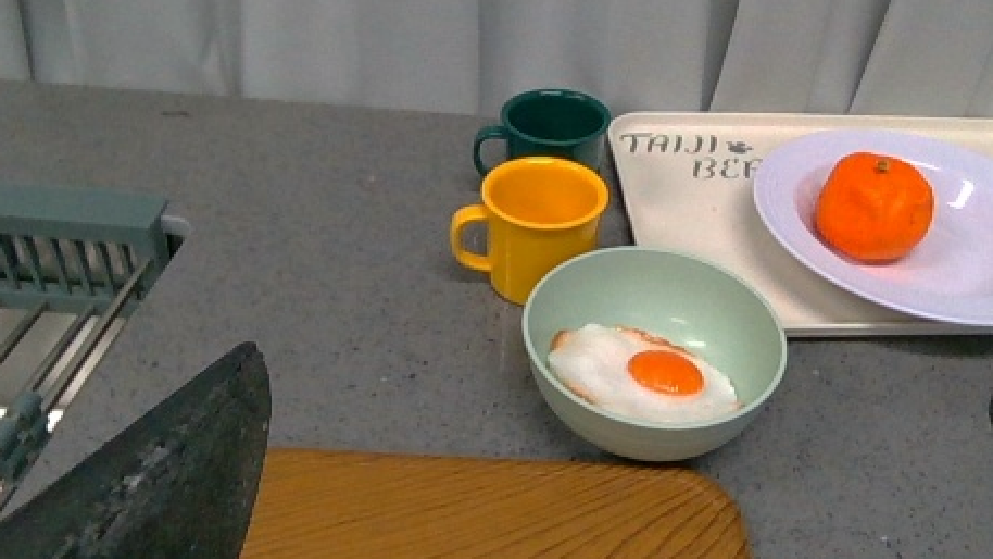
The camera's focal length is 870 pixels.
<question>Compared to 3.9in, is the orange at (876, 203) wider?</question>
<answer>No</answer>
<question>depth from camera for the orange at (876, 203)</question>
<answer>22.3in</answer>
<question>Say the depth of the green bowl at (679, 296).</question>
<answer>19.9in</answer>
